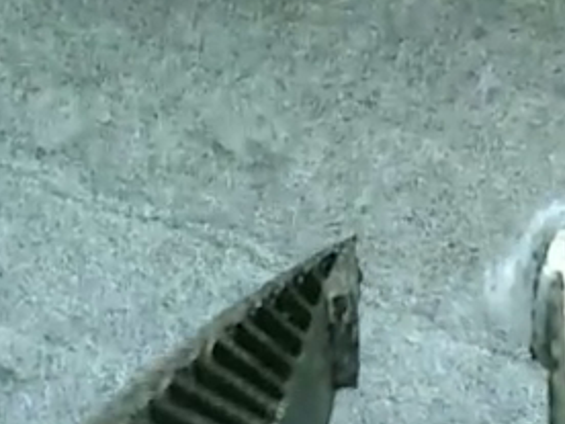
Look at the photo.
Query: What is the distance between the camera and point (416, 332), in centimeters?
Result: Somewhere near 28.8 centimeters.
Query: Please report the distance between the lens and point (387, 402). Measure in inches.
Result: Maybe 11.3 inches.
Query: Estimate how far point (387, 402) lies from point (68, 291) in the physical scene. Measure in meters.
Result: Just about 0.115 meters.
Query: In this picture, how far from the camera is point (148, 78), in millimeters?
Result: I'd estimate 335 millimeters.
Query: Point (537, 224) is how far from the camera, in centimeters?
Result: I'd say 28.2 centimeters.
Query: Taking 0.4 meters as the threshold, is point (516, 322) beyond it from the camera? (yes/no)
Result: No.
